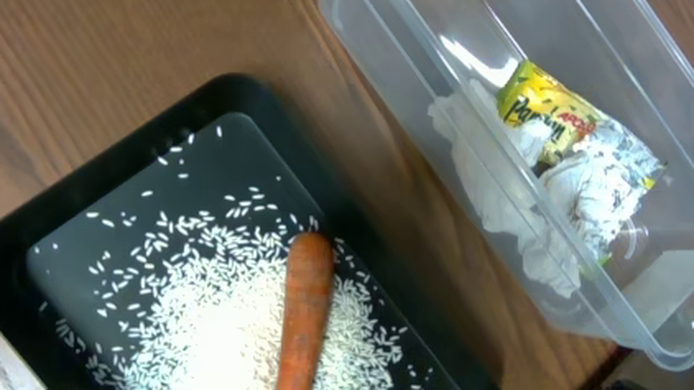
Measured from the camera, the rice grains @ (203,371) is 30.7 cm away.
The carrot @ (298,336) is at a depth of 30.5 cm.
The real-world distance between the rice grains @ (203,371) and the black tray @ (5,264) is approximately 12.3 cm.
